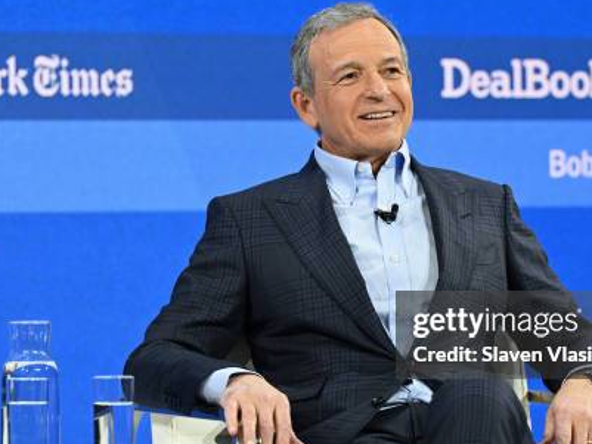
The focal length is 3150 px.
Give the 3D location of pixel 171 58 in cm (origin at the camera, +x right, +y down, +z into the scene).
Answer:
(-34, -45, 859)

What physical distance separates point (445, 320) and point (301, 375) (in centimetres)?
31

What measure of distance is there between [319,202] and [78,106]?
7.09 ft

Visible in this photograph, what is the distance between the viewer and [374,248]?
21.1 feet

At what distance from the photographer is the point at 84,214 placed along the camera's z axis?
8.56 metres

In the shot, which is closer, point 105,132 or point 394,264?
point 394,264

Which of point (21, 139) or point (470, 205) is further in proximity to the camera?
point (21, 139)

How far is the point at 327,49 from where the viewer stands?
664cm

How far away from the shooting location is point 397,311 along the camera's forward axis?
248 inches

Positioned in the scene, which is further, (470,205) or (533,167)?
(533,167)

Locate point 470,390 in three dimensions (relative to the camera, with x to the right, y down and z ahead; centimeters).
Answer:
(29, 28, 518)

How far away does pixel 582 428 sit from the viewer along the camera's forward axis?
545 centimetres

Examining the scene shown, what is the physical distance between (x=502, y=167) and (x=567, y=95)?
0.28 metres

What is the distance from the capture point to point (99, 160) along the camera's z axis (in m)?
8.56

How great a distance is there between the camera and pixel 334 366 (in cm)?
618

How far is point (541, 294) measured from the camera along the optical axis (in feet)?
21.0

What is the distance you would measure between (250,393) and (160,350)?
72 centimetres

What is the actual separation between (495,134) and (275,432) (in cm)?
368

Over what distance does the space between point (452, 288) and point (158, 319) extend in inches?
23.2

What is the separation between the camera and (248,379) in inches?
214

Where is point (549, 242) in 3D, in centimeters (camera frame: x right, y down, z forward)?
(72, 6, 893)
